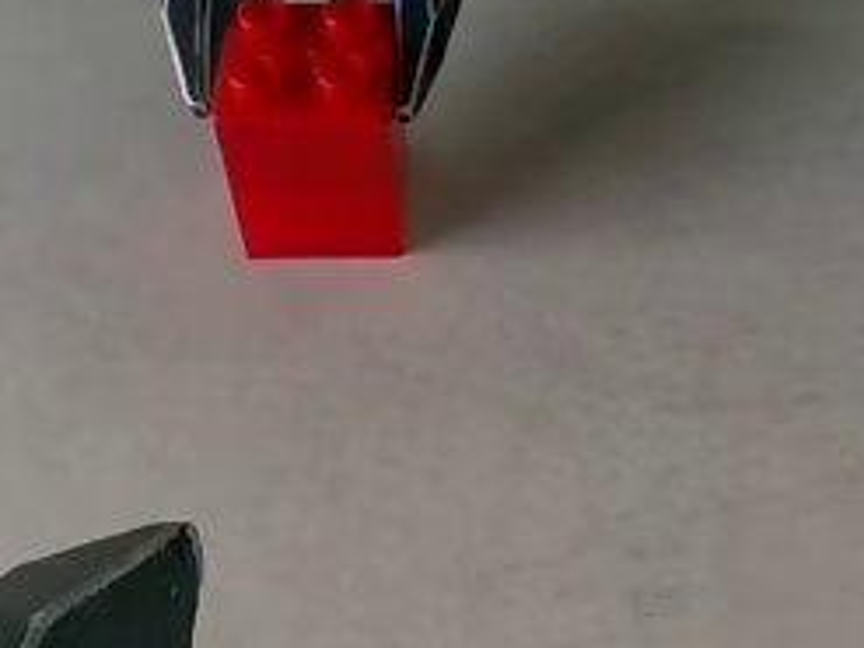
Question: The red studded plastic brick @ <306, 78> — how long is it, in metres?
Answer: Best guess, 0.046 metres.

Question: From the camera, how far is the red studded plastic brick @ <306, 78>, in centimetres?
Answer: Maybe 24.7 centimetres.

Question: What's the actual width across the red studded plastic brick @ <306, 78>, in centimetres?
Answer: Looks like 3.1 centimetres.

